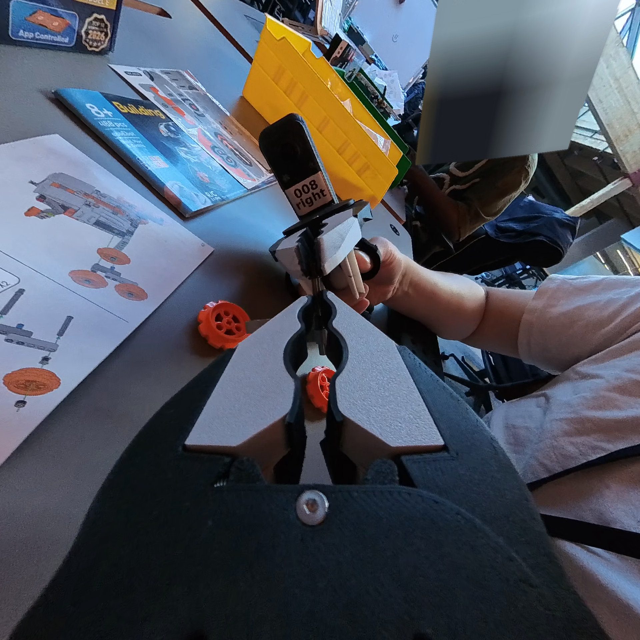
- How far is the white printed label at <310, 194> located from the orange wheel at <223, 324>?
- 16 cm
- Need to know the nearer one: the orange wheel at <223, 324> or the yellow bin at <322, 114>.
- the orange wheel
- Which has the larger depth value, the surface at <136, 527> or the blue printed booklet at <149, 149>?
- the blue printed booklet at <149, 149>
